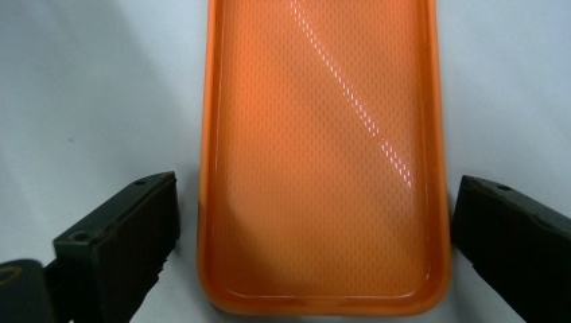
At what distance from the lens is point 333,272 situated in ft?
0.295

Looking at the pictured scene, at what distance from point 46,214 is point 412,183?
4.76 inches

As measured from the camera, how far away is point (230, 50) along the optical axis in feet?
0.334

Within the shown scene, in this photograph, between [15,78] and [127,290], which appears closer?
[127,290]

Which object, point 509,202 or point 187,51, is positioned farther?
point 187,51

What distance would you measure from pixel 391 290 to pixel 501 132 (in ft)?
0.207

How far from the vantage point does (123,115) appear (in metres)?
0.101

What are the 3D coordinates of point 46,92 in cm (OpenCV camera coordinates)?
(-8.5, -2.5, 10.3)

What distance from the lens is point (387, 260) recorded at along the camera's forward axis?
0.090 meters

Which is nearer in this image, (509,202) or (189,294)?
(509,202)

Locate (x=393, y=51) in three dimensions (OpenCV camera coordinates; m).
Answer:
(0.037, -0.038, 0.099)

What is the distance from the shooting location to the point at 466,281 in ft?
0.272

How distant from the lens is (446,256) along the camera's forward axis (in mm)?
79

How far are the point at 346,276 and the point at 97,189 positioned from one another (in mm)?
86

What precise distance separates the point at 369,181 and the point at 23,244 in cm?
11.5

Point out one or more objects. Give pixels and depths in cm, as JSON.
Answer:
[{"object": "orange plastic phone case", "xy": [322, 155], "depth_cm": 9.5}]

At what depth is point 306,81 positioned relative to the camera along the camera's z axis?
0.324ft

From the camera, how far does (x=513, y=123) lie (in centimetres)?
9.6
